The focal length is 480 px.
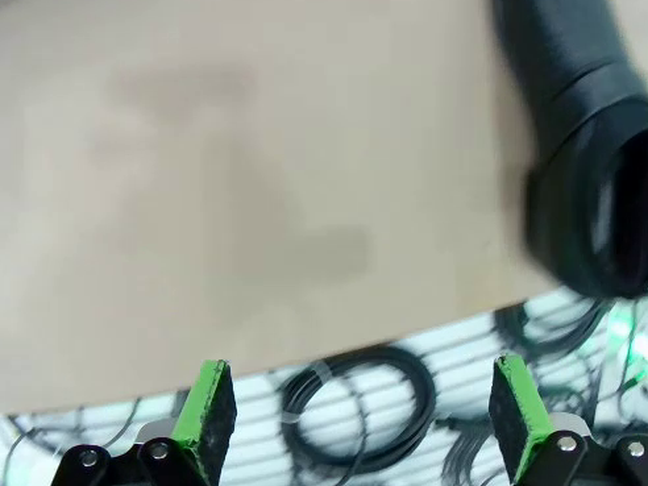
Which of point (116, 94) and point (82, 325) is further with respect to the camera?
point (82, 325)

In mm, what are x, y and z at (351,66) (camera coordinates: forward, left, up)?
(262, -15, 102)

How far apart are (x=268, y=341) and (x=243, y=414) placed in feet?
0.738

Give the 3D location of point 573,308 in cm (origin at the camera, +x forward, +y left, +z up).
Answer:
(52.2, -30.4, -8.2)

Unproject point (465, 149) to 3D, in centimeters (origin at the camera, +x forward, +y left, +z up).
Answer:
(28.8, -8.9, 5.9)

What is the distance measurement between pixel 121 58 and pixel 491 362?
0.493 meters

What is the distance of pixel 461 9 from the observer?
0.258m

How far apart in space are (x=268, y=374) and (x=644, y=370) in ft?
1.605

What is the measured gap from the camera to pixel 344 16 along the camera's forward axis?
25.1 centimetres

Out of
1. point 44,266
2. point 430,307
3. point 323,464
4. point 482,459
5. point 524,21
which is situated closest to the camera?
point 524,21

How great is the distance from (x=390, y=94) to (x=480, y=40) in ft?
0.227

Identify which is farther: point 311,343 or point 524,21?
point 311,343

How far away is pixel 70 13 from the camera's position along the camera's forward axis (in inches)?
8.87

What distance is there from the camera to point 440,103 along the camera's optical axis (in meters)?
0.277

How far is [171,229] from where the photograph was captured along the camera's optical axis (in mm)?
276

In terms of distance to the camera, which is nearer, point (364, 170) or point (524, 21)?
point (524, 21)

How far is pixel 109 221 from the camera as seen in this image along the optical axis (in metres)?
0.269

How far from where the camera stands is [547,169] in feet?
0.815

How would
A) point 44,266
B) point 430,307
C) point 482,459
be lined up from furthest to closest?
point 482,459 → point 430,307 → point 44,266

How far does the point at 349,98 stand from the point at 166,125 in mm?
107

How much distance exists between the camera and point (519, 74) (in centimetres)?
25.5

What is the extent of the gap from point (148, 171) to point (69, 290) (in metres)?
0.096

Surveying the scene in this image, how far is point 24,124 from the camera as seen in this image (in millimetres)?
241
